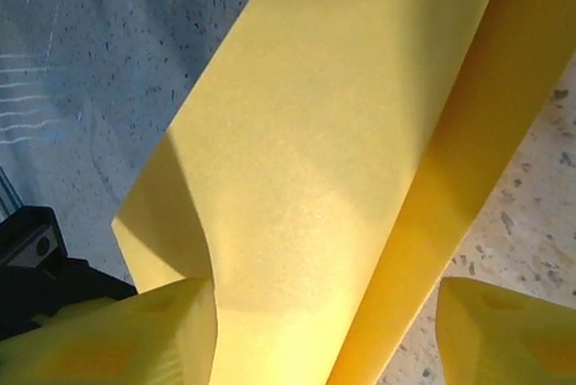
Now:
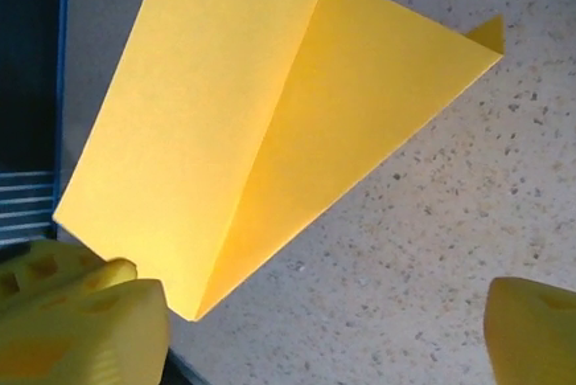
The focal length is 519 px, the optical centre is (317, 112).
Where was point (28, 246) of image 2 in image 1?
moved
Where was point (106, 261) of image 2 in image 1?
moved
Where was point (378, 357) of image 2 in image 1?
out of view
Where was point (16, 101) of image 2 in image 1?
out of view
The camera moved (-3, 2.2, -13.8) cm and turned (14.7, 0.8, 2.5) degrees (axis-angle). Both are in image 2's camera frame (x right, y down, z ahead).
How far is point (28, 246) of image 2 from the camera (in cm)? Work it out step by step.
Same point in image 1: it moved, so can't triangulate
Depth by eye ≈ 19.4 cm
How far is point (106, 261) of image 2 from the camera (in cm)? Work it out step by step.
Same point in image 1: it moved, so can't triangulate
Depth by eye ≈ 19.1 cm
